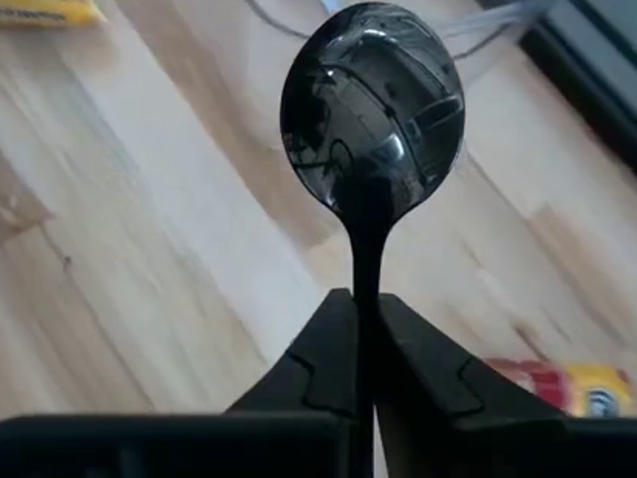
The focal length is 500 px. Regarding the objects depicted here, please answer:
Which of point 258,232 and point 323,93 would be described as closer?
point 323,93

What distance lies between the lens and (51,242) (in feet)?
0.801

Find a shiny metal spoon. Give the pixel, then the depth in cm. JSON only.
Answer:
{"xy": [368, 102], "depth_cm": 10.1}

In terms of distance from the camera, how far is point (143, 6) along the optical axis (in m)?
0.302

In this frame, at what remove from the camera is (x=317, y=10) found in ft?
1.082

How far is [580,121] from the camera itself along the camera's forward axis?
344 mm

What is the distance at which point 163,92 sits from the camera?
28.5 centimetres

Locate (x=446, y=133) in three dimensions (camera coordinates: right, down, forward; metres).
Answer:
(0.027, -0.022, 0.104)

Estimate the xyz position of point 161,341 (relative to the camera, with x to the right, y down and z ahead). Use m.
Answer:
(-0.075, 0.048, 0.239)

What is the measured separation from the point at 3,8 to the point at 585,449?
316mm

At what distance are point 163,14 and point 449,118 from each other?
0.259 meters

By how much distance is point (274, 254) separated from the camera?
26.5 centimetres

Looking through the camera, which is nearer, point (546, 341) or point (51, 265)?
point (51, 265)

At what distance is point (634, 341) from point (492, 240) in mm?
101

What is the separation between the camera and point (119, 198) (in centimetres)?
25.9

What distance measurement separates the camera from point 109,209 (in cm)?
25.5

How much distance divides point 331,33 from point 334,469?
0.299 feet

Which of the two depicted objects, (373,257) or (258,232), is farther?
(258,232)
